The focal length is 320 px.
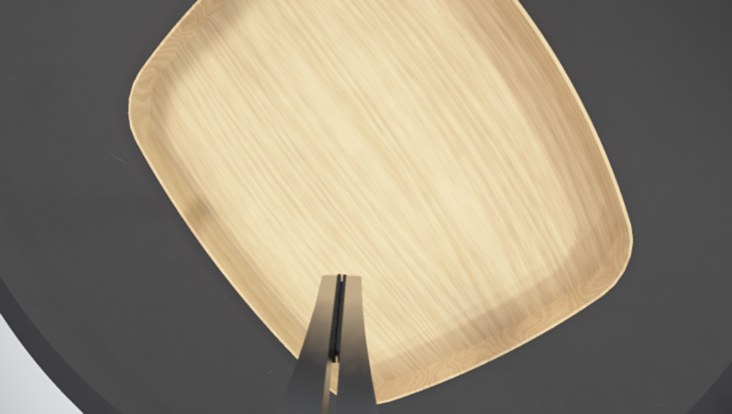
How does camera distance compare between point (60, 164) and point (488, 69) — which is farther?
point (60, 164)

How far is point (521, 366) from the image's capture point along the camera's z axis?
0.200 m

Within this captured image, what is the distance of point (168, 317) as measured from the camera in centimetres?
24.1

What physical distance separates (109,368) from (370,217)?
0.455m

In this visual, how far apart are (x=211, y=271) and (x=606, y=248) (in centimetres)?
27.6

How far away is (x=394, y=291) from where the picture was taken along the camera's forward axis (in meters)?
0.192

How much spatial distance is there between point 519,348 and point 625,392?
16.0 centimetres

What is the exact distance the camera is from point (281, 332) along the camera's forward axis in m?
0.197

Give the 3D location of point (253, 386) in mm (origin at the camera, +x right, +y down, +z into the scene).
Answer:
(-104, 166, 248)

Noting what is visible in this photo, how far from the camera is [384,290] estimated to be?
0.193m

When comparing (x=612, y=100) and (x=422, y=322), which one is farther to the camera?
(x=422, y=322)

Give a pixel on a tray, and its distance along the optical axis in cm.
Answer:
(386, 172), 17.2 cm

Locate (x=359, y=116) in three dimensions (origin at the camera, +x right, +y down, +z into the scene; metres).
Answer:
(-0.003, -0.049, 0.166)

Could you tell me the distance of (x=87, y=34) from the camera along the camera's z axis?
6.95 inches

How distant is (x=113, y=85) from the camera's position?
186mm

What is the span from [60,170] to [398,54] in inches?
13.61

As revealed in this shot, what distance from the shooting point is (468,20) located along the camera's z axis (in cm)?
14.2

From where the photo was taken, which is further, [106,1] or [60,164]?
[60,164]
